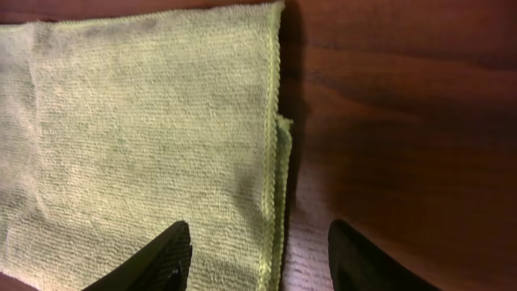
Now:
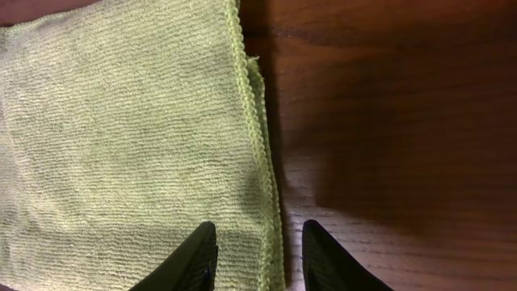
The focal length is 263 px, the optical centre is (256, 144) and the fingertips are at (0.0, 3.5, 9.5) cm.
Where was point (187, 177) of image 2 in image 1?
[198, 200]
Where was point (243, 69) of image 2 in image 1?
[273, 115]
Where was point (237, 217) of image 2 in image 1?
[237, 251]
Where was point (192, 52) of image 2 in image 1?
[227, 86]
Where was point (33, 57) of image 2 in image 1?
[76, 60]
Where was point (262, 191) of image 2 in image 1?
[264, 232]
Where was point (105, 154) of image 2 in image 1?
[121, 162]
